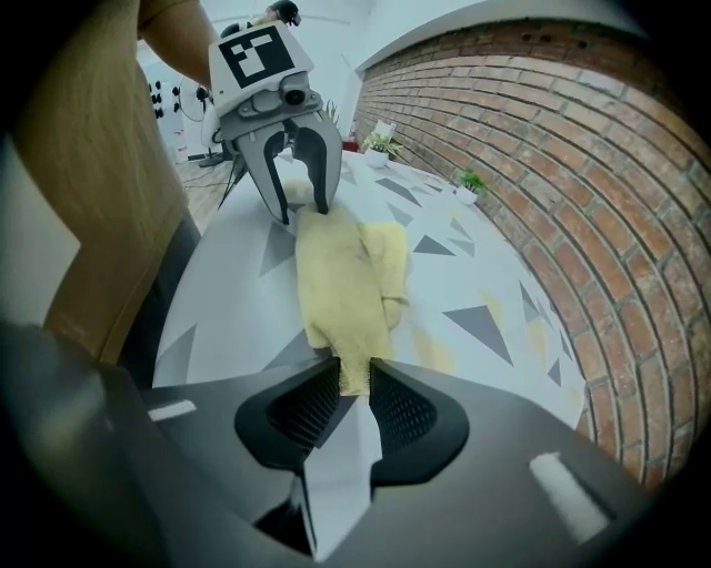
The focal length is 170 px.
I'm wondering how far the towel at x=346, y=279 is from the point at x=334, y=223. Roughly is fine. About 6 cm, straight-line.
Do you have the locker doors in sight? No
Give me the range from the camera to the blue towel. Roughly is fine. I can't answer that: there isn't a blue towel in the photo.
